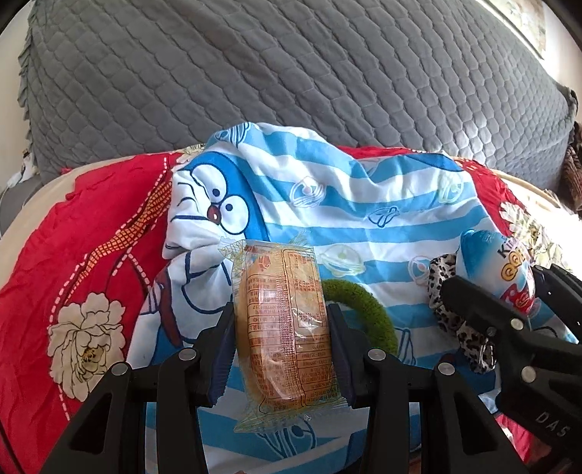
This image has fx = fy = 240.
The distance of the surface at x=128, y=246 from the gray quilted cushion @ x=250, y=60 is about 35.9cm.
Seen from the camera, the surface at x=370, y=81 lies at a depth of 37.6cm.
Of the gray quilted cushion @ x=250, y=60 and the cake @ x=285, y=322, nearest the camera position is the cake.
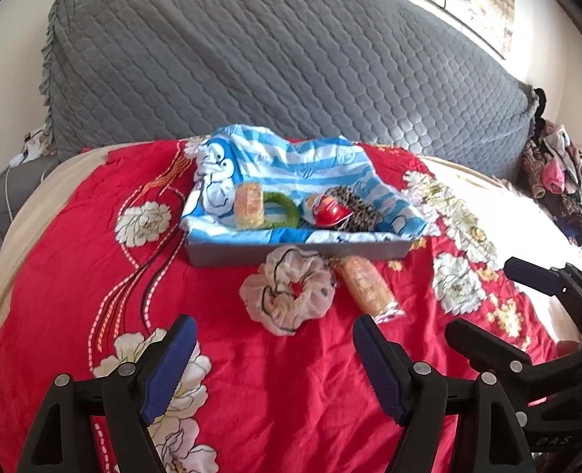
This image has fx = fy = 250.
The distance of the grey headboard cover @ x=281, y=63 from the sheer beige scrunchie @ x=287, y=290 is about 59.8cm.
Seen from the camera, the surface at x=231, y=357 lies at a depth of 21.6cm.
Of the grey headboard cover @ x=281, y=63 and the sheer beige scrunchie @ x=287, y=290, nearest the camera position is the sheer beige scrunchie.
